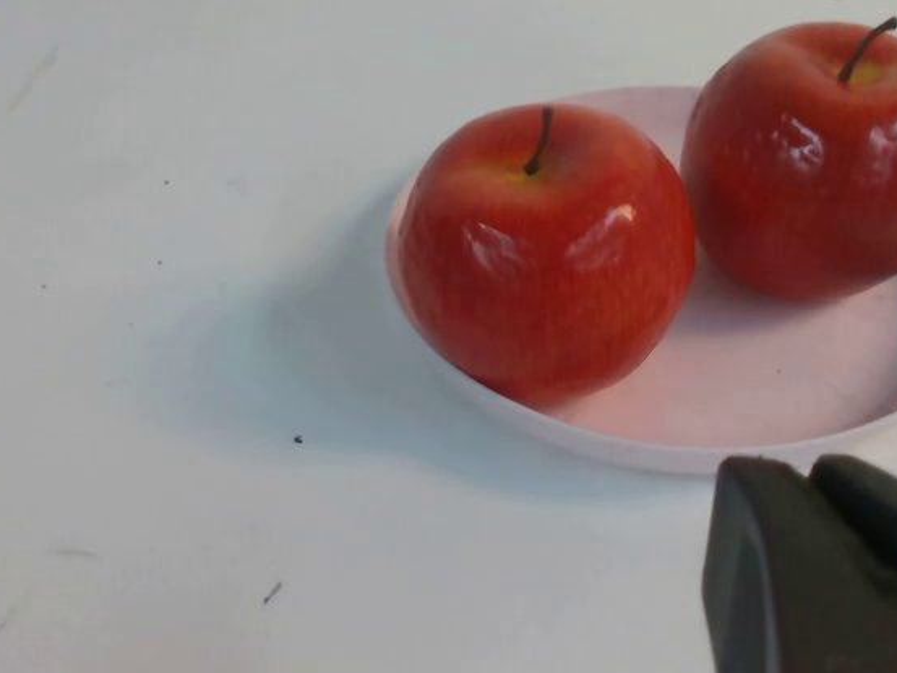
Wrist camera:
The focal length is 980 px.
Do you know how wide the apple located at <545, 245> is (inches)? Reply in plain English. The real width of the apple located at <545, 245> is roughly 3.1in.
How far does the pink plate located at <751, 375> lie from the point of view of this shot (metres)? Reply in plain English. The pink plate located at <751, 375> lies at roughly 0.291m from the camera.
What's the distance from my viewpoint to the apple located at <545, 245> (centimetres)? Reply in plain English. Seen from the camera, the apple located at <545, 245> lies at a depth of 23.7cm.
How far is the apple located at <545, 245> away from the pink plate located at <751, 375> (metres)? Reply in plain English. As the crow flies, the apple located at <545, 245> to the pink plate located at <751, 375> is 0.093m.
